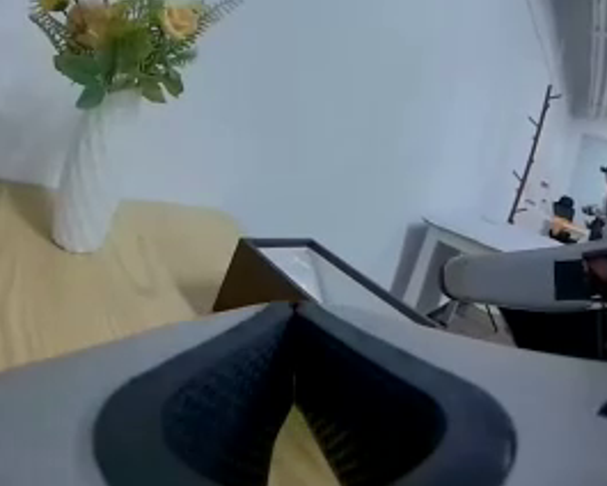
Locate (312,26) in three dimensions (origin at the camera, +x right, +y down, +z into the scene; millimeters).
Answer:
(23, -455, 634)

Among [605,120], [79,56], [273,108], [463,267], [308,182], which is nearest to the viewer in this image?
[463,267]

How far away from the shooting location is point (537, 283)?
0.519 feet

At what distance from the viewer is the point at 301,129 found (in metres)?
0.749

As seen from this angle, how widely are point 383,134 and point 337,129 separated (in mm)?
218

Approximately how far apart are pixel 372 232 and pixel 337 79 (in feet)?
1.831

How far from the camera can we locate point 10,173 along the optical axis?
1.338 ft

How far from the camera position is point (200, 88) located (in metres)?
0.544

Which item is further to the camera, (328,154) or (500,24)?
(500,24)

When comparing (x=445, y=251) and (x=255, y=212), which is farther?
(x=445, y=251)

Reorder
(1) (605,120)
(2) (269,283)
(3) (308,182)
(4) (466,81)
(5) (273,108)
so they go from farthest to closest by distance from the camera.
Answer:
(1) (605,120), (4) (466,81), (3) (308,182), (5) (273,108), (2) (269,283)

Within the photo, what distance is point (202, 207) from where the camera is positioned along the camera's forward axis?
26.38 inches

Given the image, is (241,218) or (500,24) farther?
(500,24)

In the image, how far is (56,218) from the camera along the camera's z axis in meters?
0.347

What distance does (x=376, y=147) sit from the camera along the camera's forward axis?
984 millimetres

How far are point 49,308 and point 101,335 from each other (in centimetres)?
5.6

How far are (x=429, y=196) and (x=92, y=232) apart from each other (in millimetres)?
1277

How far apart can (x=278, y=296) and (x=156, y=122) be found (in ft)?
1.244

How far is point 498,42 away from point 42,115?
1.838m

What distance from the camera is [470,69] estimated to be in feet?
4.080

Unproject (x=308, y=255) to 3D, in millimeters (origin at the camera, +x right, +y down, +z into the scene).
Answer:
(6, 17, 462)

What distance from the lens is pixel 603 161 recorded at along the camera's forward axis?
457.4 cm

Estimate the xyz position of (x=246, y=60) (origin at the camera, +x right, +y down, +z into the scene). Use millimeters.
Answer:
(-108, -336, 575)
